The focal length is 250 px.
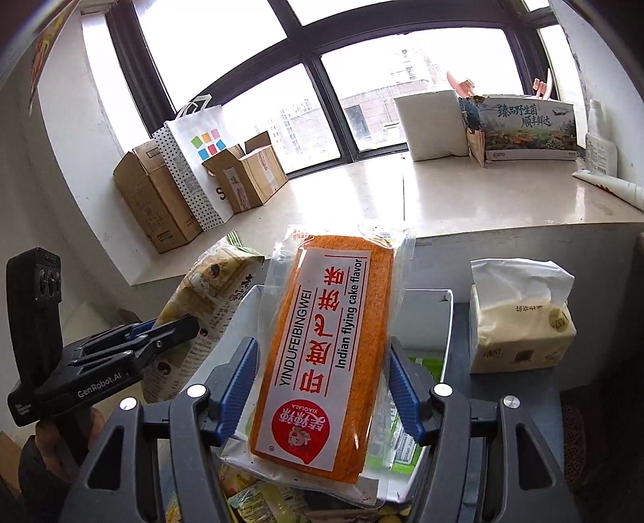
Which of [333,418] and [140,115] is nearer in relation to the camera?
[333,418]

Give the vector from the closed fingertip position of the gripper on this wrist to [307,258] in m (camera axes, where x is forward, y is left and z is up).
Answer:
(0.002, 0.006, 0.047)

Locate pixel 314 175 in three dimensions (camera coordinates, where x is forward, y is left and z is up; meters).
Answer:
(0.808, 0.011, 0.359)

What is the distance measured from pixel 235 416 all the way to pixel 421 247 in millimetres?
310

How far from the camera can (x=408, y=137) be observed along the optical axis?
1.736 feet

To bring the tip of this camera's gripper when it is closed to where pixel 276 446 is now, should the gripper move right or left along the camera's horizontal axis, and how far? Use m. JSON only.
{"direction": "left", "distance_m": 0.019}

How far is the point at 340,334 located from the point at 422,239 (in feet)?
0.836

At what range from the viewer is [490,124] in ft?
1.215

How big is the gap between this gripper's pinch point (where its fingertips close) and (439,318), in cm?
18.9

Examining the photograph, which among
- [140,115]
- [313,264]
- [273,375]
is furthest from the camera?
[140,115]

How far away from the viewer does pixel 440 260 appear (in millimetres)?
317

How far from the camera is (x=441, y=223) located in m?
0.316

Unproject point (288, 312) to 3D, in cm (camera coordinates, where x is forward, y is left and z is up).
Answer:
(11.8, 1.4, -1.7)

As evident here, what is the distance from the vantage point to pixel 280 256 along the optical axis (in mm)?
147

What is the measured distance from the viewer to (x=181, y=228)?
2.383ft

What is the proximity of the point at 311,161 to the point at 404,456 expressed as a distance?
3.037ft

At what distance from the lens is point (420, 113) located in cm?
47.2

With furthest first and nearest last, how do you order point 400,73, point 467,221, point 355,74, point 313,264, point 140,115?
1. point 140,115
2. point 355,74
3. point 400,73
4. point 467,221
5. point 313,264

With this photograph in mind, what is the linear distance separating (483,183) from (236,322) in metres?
0.499

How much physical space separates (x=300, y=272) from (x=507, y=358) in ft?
0.869

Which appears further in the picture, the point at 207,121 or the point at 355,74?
the point at 207,121

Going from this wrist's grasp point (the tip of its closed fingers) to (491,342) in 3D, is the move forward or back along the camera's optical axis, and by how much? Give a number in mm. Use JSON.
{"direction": "forward", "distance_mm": 82}

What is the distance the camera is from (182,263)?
0.621 meters

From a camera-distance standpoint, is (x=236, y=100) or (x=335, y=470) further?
(x=236, y=100)

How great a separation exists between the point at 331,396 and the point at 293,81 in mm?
933

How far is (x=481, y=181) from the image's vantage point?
0.372 metres

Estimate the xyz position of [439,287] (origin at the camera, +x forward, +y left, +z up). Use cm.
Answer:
(34.5, -18.6, -1.3)
